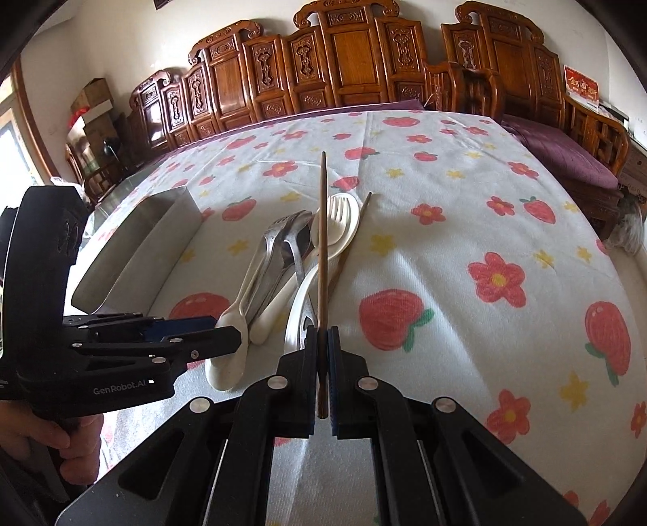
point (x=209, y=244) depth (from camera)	273mm
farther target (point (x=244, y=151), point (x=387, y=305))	point (x=244, y=151)
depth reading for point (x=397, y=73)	852mm
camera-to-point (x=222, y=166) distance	445mm
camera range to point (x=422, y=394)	130mm
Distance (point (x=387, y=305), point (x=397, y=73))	1214mm
